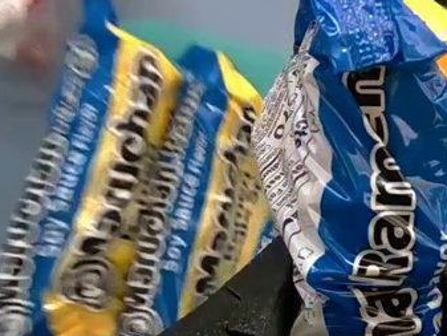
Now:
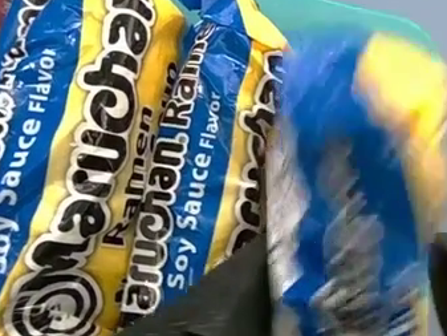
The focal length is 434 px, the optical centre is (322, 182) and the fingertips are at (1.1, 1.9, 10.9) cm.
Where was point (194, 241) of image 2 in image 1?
[184, 238]
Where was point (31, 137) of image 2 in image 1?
[79, 167]
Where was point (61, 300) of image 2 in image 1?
[91, 276]
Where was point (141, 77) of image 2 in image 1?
[151, 123]
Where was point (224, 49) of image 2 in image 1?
[211, 101]
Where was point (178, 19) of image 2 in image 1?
[176, 78]
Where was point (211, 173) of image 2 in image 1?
[198, 190]
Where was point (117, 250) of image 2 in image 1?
[126, 243]
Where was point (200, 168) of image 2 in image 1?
[189, 186]
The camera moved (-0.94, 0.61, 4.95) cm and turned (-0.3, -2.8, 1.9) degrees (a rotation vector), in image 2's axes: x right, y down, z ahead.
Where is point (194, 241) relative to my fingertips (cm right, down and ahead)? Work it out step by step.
In image 1: (184, 238)
Lens distortion: small
With the camera's turn undone = (184, 238) rotated by (0.3, 2.8, -1.9) degrees = (209, 239)
Disparity in x = 209 − 194 = 15 px
Pixels from centre = 209 − 322 = -113 px
Depth = (focal length × move right − pixels from centre × move ahead) ÷ disparity = (434 × (-0.94) − (-113) × 4.95) ÷ 15 = (-407.96 − (-559.35)) ÷ 15 = 151.39 ÷ 15 = 10.1 cm
Right of the camera = (x − centre x) × depth ÷ focal length = (194 − 322) × 10.1 ÷ 434 = -3.0 cm
Down from the camera = (y − centre y) × depth ÷ focal length = (241 − 182) × 10.1 ÷ 434 = 1.4 cm
From the fingertips = (right, down, depth) − fingertips = (-3.0, 1.4, 10.1) − (1.1, 1.9, 10.9) = (-4.1, -0.5, -0.8) cm
If I closed now, would that point be between the fingertips? maybe
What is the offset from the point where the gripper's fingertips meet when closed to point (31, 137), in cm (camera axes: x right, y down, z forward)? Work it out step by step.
In image 1: (79, 167)
Lens distortion: small
With the camera's turn undone = (79, 167) rotated by (0.3, 2.8, -1.9) degrees = (106, 173)
Disparity in x = 106 − 31 = 75 px
Pixels from centre = 106 − 322 = -216 px
Depth = (focal length × move right − pixels from centre × move ahead) ÷ disparity = (434 × (-0.94) − (-216) × 4.95) ÷ 75 = (-407.96 − (-1069.2)) ÷ 75 = 661.24 ÷ 75 = 8.8 cm
Right of the camera = (x − centre x) × depth ÷ focal length = (31 − 322) × 8.8 ÷ 434 = -5.9 cm
Down from the camera = (y − centre y) × depth ÷ focal length = (137 − 182) × 8.8 ÷ 434 = -0.9 cm
From the fingertips = (right, down, depth) − fingertips = (-5.9, -0.9, 8.8) − (1.1, 1.9, 10.9) = (-7.0, -2.8, -2.1) cm
If I closed now, would that point be between the fingertips? no
